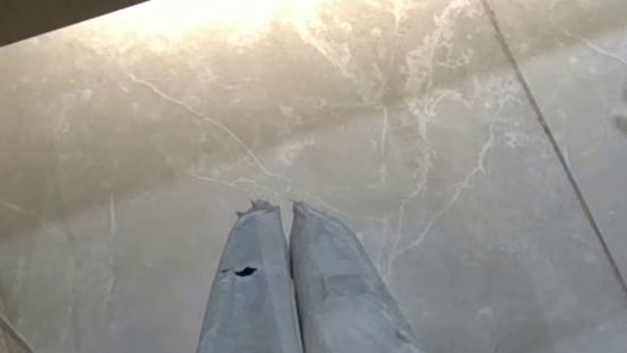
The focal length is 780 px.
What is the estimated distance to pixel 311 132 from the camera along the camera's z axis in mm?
792

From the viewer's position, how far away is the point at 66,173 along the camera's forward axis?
2.445ft

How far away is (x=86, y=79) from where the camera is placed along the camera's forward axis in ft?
2.575

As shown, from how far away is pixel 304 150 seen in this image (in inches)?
30.89

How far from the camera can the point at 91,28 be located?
0.802m

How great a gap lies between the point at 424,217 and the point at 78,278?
0.345m

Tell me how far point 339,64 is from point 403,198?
0.518 feet

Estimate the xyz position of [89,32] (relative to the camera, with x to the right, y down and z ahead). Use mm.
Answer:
(-236, -149, 800)

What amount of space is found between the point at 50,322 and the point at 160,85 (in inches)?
10.55

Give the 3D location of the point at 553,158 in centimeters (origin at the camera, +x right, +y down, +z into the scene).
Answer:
(23.8, -1.5, 81.2)

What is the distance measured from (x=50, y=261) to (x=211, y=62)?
265 millimetres

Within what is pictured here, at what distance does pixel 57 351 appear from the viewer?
0.681 m

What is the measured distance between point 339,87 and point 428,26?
120mm

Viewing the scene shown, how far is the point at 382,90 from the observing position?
0.818 m

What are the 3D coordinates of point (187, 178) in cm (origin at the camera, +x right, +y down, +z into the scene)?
(-12.8, 0.3, 76.0)

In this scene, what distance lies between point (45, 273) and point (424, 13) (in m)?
0.479

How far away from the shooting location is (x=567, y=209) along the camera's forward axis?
79.4 centimetres

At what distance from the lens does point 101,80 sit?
2.581ft
